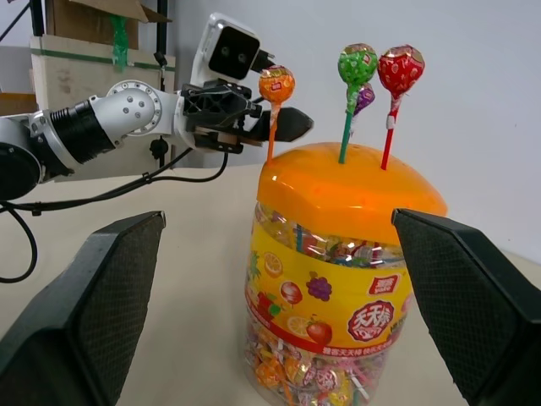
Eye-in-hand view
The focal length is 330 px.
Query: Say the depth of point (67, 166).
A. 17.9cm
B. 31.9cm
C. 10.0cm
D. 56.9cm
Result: B. 31.9cm
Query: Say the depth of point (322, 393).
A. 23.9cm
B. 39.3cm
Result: A. 23.9cm
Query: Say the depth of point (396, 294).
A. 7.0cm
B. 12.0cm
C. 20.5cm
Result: C. 20.5cm
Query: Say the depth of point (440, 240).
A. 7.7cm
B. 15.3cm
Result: A. 7.7cm
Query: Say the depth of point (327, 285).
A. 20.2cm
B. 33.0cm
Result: A. 20.2cm
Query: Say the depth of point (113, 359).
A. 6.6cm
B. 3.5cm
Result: A. 6.6cm
